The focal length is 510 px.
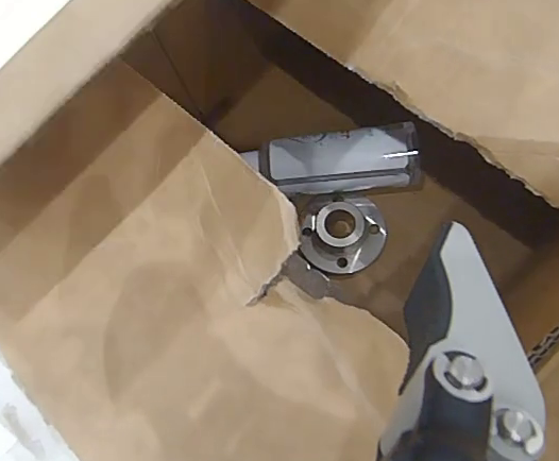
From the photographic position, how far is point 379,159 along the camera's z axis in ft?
1.057

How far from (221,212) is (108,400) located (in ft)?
0.260

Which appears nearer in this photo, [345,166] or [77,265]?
[77,265]

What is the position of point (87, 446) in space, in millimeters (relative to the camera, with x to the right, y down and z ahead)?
(-67, 77, 173)

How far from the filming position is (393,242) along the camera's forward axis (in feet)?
1.125

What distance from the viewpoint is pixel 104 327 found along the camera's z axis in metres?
0.183

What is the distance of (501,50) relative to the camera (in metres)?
0.223

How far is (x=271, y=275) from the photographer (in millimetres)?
182

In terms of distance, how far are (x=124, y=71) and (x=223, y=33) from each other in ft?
0.419

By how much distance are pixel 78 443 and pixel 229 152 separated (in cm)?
12.1

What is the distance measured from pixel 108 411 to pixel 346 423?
8.1 centimetres

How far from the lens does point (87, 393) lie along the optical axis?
0.177 metres

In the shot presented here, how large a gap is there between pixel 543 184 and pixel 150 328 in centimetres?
16.2

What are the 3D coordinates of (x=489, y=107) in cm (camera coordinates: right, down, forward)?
(8.5, -5.1, 22.3)

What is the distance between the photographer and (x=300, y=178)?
0.330 m

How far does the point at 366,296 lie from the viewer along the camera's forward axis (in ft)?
1.109

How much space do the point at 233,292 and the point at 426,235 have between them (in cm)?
19.3

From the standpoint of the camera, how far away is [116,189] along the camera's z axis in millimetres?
200

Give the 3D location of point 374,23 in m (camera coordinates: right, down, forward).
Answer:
(0.044, -0.097, 0.244)
